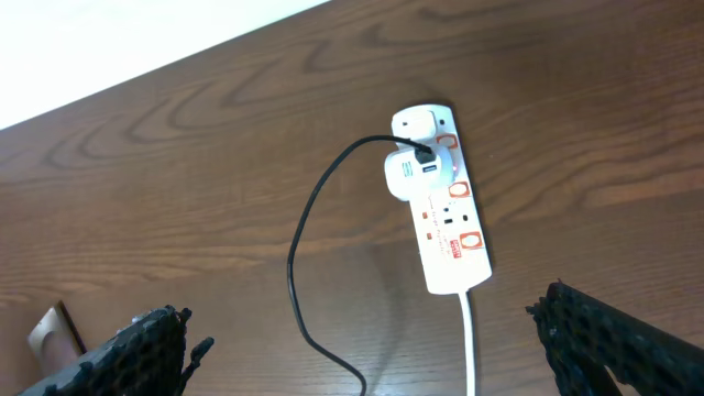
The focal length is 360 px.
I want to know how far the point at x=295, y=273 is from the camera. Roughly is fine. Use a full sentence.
The point at x=295, y=273 is at a depth of 44 centimetres.

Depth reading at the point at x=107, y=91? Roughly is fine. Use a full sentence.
The point at x=107, y=91 appears at a camera distance of 63 centimetres.

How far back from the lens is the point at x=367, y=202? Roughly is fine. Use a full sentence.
From where the picture was taken, the point at x=367, y=202 is about 43 centimetres away.

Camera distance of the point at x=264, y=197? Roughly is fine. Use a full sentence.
From where the picture was taken, the point at x=264, y=197 is about 48 centimetres away.

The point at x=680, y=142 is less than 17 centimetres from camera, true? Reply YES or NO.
NO

